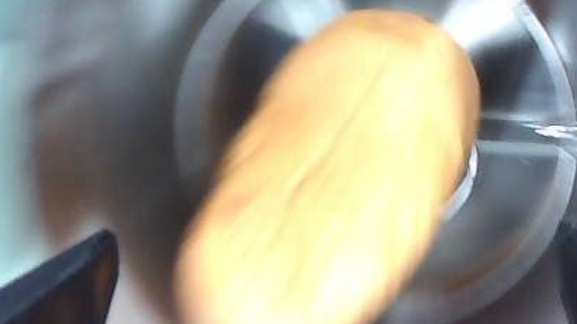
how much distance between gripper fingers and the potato Around 0.019 meters.
